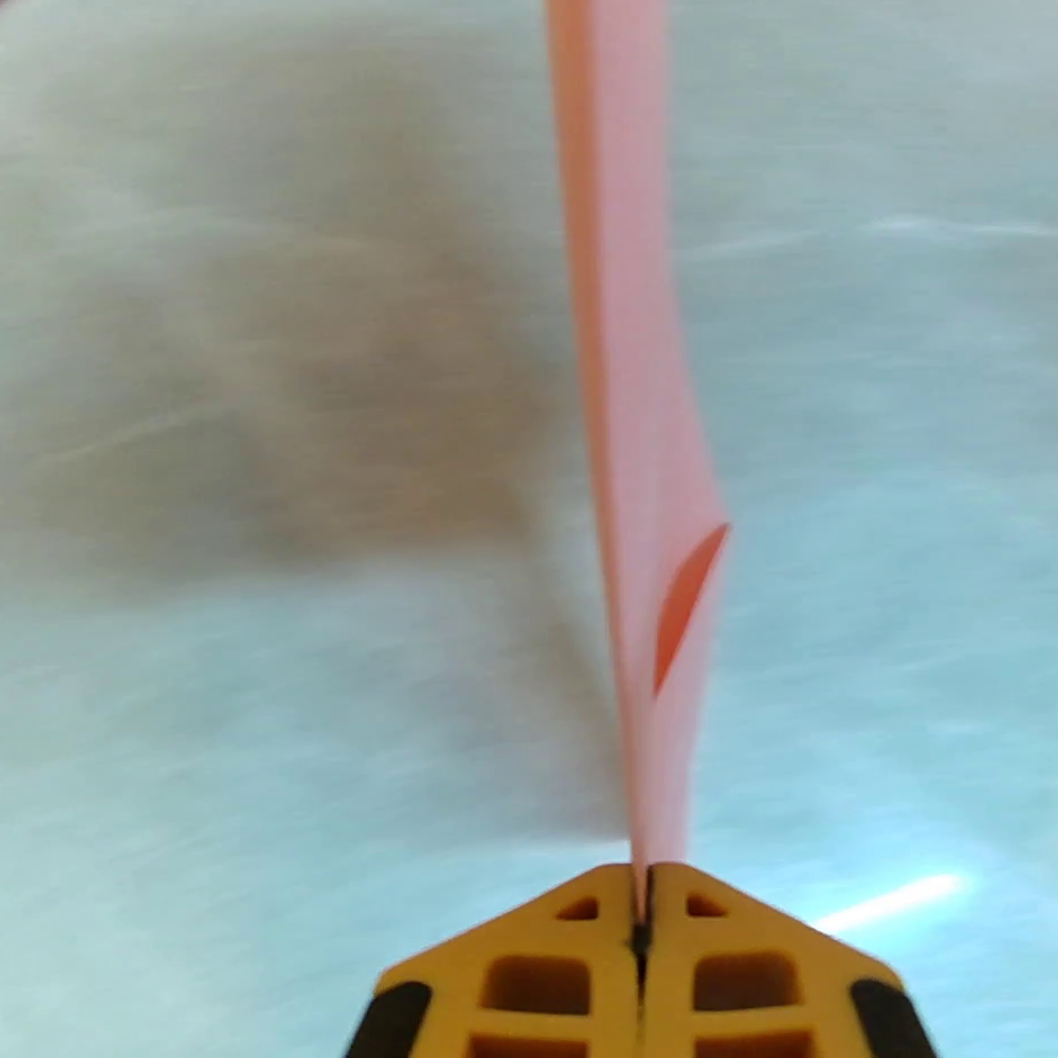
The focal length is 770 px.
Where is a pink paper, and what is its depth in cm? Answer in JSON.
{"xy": [658, 504], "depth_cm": 21.4}
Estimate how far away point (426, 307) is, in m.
0.205
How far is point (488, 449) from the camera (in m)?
0.204
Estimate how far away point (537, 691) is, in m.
0.199
